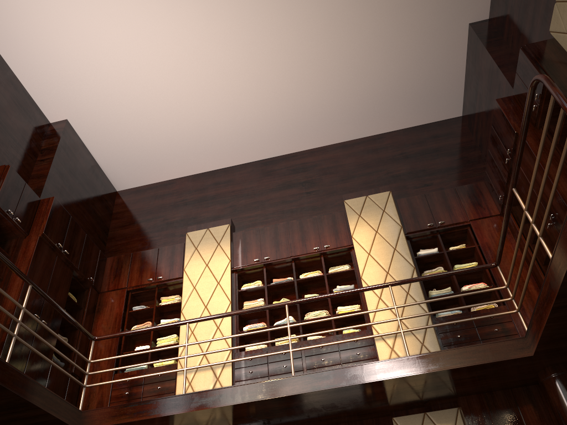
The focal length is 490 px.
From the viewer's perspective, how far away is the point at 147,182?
778 centimetres

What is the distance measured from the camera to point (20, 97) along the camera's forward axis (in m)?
6.22

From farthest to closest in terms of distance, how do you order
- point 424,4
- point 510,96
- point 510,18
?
1. point 424,4
2. point 510,18
3. point 510,96

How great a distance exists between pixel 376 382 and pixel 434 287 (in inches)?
77.8

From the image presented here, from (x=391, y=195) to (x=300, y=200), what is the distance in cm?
135

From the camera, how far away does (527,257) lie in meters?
5.13

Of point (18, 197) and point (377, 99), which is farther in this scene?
point (377, 99)

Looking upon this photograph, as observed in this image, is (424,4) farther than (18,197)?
Yes

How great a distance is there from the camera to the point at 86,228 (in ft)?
21.9

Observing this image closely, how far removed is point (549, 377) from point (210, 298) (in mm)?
3483

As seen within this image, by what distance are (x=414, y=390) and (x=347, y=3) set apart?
14.3 feet

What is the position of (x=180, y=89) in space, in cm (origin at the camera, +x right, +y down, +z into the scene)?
(-137, -164, 656)

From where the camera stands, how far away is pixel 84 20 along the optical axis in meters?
5.75

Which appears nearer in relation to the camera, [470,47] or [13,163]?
[13,163]

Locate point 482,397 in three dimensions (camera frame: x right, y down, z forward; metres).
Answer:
(1.74, 1.62, 4.30)

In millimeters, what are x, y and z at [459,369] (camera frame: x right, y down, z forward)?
(1399, 1250, 3896)

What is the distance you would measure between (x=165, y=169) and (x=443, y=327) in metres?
4.72

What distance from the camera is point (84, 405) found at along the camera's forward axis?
522 centimetres

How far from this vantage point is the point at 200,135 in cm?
717

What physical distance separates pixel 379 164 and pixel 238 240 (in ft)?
7.65

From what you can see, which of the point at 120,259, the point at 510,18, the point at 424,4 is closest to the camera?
the point at 510,18

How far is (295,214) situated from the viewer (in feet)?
22.1

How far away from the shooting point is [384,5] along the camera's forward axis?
5.91m
